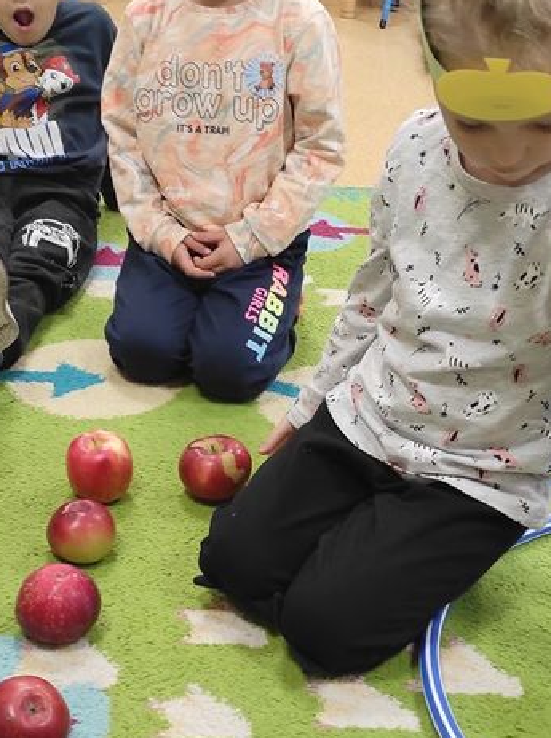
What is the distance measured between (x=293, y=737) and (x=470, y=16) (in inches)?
30.6

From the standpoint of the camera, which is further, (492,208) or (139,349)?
(139,349)

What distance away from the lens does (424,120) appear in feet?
4.88

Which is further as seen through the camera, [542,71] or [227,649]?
[227,649]

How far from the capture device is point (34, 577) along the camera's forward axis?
1.42m

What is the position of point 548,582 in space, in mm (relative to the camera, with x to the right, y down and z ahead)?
(372, 291, 1646)

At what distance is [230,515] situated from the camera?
153 cm

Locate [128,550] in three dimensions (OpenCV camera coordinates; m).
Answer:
(-0.20, 0.25, 1.62)

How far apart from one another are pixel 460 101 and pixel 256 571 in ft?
2.09

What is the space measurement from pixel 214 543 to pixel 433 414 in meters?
0.32

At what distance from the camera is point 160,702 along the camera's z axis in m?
1.35

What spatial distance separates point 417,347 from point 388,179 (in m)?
0.21

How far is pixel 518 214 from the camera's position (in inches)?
53.3

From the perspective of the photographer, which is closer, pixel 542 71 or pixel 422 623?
pixel 542 71

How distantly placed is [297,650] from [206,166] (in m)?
1.00

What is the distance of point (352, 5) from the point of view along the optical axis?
5.38 metres

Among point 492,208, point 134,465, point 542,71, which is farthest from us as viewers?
point 134,465

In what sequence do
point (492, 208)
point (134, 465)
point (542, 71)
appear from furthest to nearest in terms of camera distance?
1. point (134, 465)
2. point (492, 208)
3. point (542, 71)

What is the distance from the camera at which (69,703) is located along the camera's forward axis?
4.40ft

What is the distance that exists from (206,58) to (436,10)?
0.98 metres

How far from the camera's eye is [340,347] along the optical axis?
162cm

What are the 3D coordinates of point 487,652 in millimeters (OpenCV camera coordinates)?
(264, 353, 1497)

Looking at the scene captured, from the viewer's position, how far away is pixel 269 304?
207cm
